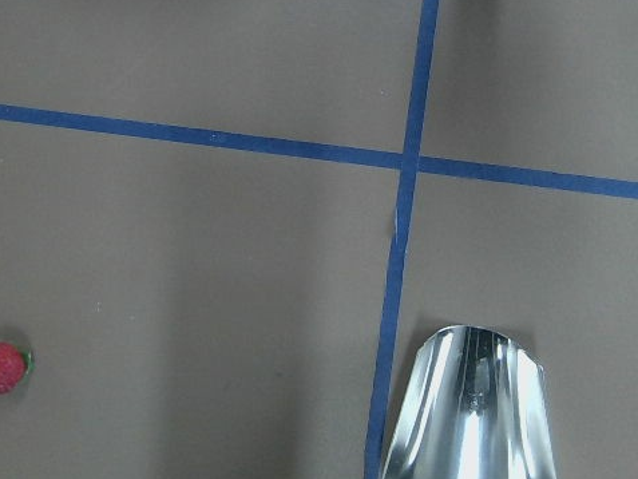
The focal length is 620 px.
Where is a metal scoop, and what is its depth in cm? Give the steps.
Location: (472, 427)
Edge pixels: (401, 410), (545, 410)
Span in pixels = 545 − 401 = 144 px
Physical span ≈ 8.0 cm
Depth = focal length × physical span ÷ span in pixels = 620 × 8.0 ÷ 144 = 34.4 cm
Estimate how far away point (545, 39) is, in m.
0.378
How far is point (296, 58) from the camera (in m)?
0.388
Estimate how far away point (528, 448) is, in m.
0.343
